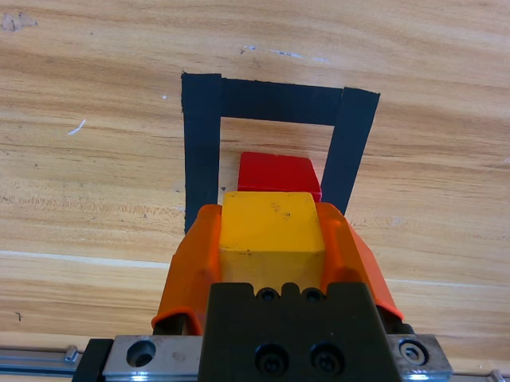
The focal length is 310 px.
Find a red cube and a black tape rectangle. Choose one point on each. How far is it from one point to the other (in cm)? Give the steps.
Red cube: pixel (276, 173), depth ≈ 16.0 cm
Black tape rectangle: pixel (278, 102), depth ≈ 16.4 cm
Offset across the image ≈ 3.8 cm
Depth offset = 16.4 - 16.0 = 0.4 cm
Distance = sqrt(offset across the image^2 + depth offset^2) = sqrt(3.8^2 + 0.4^2) = 3.8 cm
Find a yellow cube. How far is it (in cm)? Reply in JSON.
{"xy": [272, 232], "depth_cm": 12.6}
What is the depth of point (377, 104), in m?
0.17
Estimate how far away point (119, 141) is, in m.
0.18
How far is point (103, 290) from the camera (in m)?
0.24
